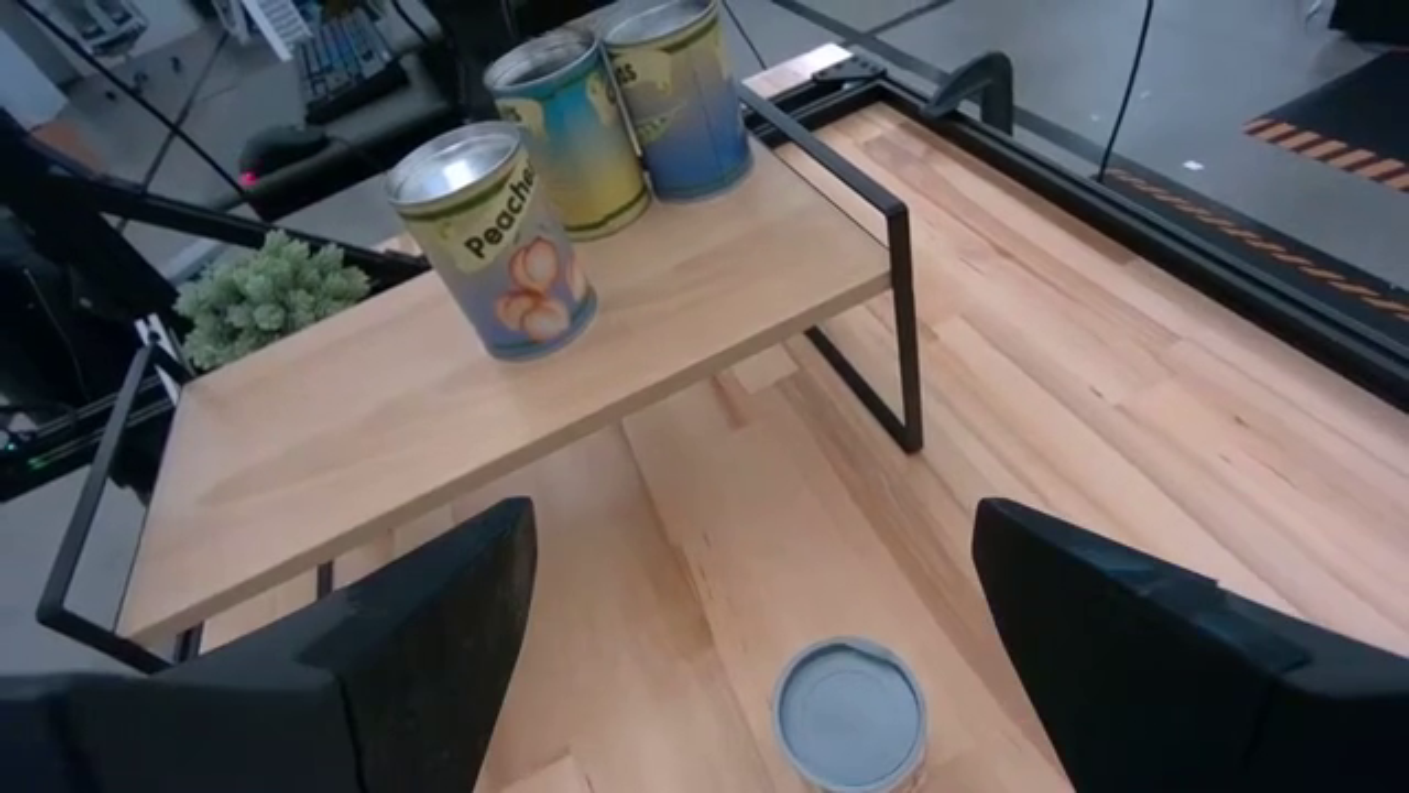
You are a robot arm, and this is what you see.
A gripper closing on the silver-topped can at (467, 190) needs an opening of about two inches.
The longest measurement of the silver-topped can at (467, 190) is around five inches.
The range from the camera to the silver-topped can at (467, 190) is twelve inches.
